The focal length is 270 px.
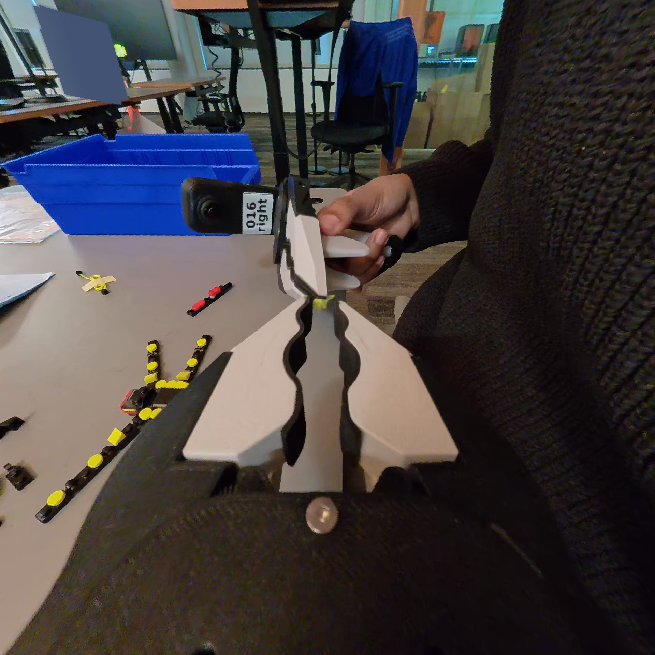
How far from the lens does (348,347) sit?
0.341 ft

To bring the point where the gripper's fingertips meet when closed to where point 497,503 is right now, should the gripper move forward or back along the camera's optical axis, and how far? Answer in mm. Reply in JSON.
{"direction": "back", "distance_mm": 97}

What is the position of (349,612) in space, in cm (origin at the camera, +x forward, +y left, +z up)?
(4.0, -0.3, -4.1)

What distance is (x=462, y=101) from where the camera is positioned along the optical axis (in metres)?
3.389

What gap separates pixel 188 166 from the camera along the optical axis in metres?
0.355

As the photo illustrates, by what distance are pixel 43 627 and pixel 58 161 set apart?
623 millimetres

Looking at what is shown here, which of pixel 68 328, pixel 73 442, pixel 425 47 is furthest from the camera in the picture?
pixel 425 47

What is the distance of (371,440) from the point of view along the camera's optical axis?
6.8 centimetres

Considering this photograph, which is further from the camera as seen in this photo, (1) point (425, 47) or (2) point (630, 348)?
(1) point (425, 47)

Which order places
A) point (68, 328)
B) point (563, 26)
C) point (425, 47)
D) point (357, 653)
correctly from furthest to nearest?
point (425, 47), point (68, 328), point (563, 26), point (357, 653)

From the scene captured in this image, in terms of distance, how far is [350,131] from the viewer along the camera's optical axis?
2.001m

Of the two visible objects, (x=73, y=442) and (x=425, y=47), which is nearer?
(x=73, y=442)

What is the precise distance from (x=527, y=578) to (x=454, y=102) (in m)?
4.676

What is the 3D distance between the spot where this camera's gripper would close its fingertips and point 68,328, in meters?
0.302

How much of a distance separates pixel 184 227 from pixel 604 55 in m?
0.462

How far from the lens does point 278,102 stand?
135.6 cm

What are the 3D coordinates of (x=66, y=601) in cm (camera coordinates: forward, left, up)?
(4.3, 4.1, -4.3)

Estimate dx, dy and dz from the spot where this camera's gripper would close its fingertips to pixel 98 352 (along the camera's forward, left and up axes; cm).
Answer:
(11.0, 21.9, -3.8)

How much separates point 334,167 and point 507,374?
11.384ft

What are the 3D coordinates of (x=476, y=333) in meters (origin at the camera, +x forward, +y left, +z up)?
(0.184, -0.100, -0.004)

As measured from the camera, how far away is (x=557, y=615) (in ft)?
0.130

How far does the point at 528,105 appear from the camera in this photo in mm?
133

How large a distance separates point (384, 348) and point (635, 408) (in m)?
0.085

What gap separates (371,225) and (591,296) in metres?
0.178

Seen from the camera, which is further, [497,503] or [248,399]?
[248,399]

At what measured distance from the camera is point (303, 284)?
16.5 centimetres

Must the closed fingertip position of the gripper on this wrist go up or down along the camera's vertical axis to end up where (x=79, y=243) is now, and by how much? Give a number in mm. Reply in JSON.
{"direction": "up", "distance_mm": 115}
